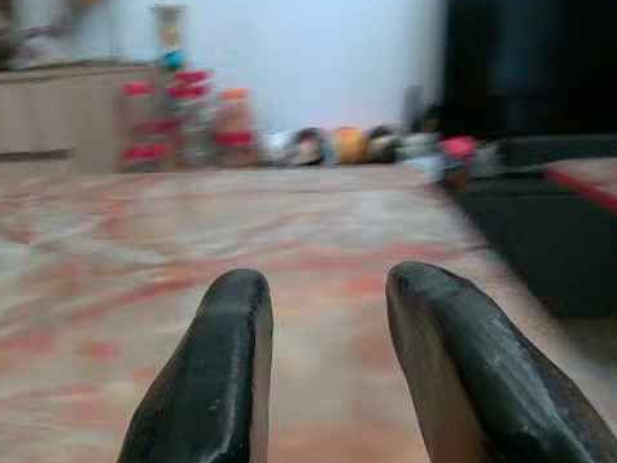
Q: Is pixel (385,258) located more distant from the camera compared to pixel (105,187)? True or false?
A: false
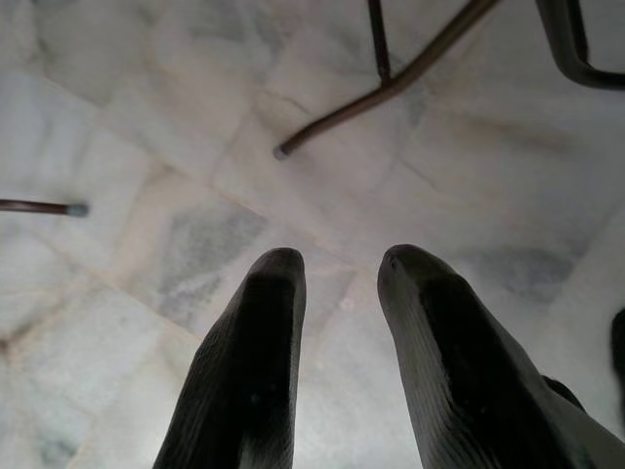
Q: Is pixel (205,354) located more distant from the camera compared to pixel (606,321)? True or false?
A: false
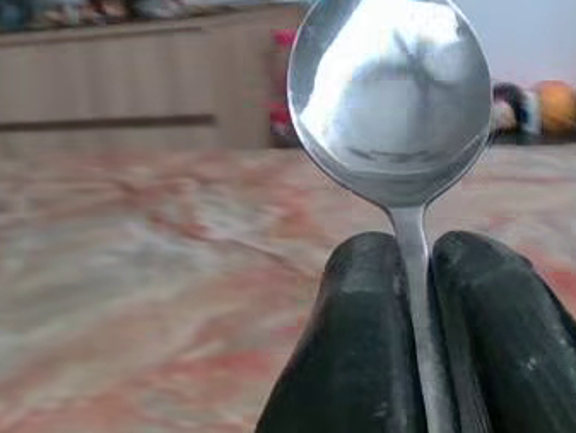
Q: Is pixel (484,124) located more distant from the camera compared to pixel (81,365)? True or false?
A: false
